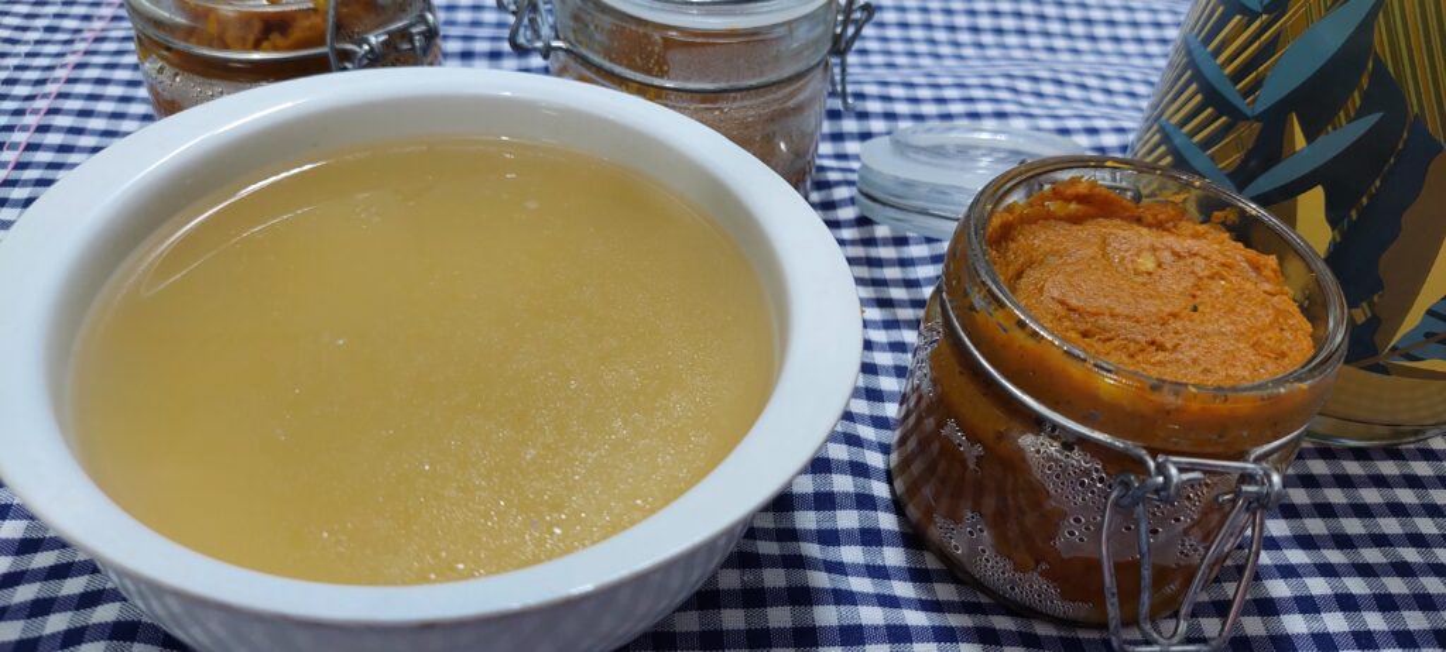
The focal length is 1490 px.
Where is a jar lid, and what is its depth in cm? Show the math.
Position in the image: (942, 170)
Edges: (857, 195), (1078, 143)
Apparent span = √((1078 − 857)² + (195 − 143)²) = 227 px
Actual span ≈ 7.5 cm
Distance = focal length × actual span ÷ apparent span = 1490 × 7.5 ÷ 227 = 49.2 cm
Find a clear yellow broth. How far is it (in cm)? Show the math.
Position in the image: (422, 364)
Edges: (75, 400), (770, 323)
Apparent span = √((770 − 75)² + (400 − 323)²) = 699 px
Actual span ≈ 16.7 cm
Distance = focal length × actual span ÷ apparent span = 1490 × 16.7 ÷ 699 = 35.6 cm
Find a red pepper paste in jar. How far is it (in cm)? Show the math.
Position in the image: (1104, 370)
Edges: (945, 560), (1253, 219)
Apparent span = √((1253 − 945)² + (560 − 219)²) = 460 px
Actual span ≈ 10.7 cm
Distance = focal length × actual span ÷ apparent span = 1490 × 10.7 ÷ 460 = 34.7 cm
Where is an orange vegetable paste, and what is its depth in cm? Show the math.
Position in the image: (1148, 287)
Edges: (989, 226), (1313, 350)
Apparent span = √((1313 − 989)² + (350 − 226)²) = 347 px
Actual span ≈ 8.3 cm
Distance = focal length × actual span ÷ apparent span = 1490 × 8.3 ÷ 347 = 35.6 cm
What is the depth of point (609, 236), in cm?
39.6
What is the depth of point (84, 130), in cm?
50.1
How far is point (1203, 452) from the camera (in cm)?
32.5
